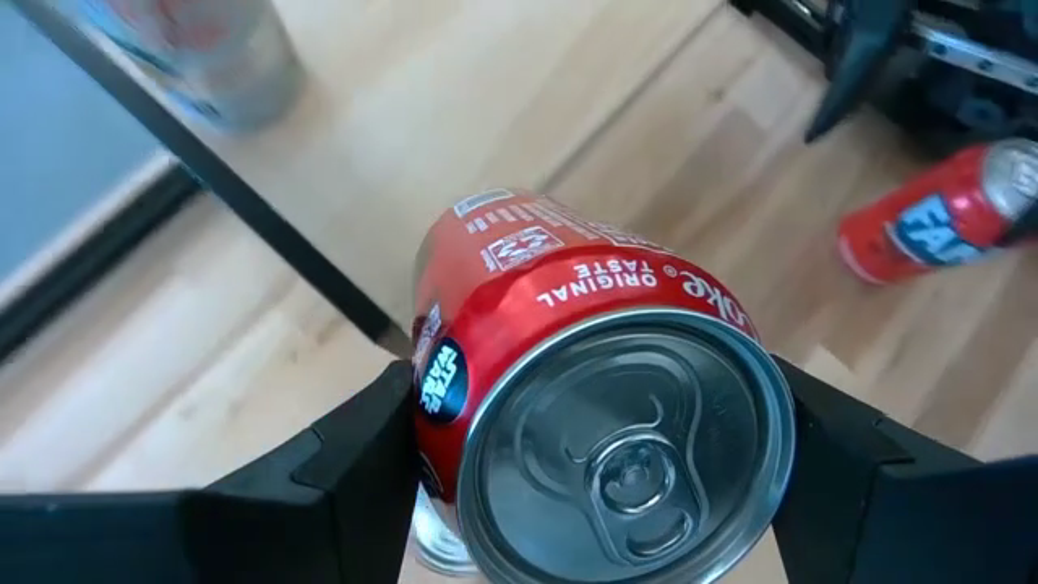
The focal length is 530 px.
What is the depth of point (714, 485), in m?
0.084
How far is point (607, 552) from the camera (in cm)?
8.3
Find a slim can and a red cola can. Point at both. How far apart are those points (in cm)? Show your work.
Slim can: at (211, 47), depth ≈ 17.9 cm
Red cola can: at (604, 404), depth ≈ 7.8 cm
Offset across the image ≈ 15.7 cm
Depth offset = 17.9 − 7.8 = 10.1 cm
Straight-line distance = √(offset across the image² + depth offset²) = √(15.7² + 10.1²) = 18.7 cm
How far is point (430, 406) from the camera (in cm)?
8.2
